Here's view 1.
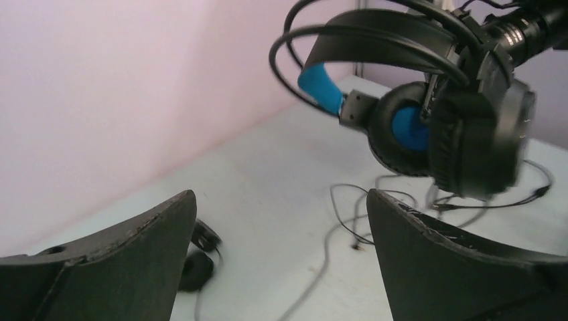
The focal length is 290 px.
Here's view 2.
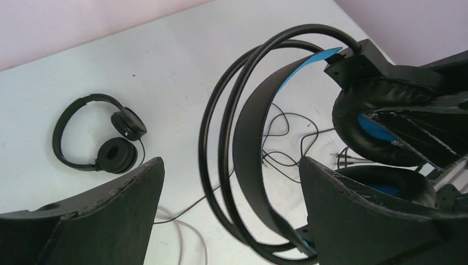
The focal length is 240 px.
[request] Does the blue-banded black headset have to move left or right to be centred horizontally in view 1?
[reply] Left
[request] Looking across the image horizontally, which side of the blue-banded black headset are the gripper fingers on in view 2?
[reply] Right
